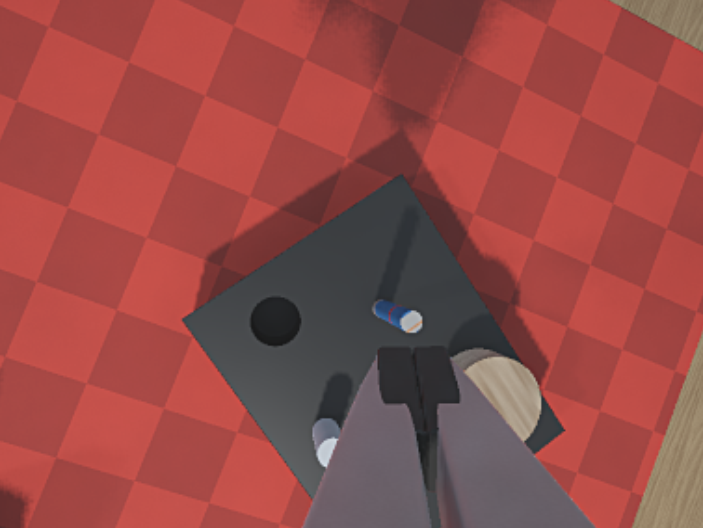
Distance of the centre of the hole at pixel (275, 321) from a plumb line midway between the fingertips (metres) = 0.03
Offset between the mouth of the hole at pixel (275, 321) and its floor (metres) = 0.03
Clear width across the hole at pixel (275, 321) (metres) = 0.02
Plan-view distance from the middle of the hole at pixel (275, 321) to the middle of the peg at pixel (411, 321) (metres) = 0.05
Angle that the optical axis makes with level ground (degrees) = 81
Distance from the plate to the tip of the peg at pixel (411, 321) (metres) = 0.05
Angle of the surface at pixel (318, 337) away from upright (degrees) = 90
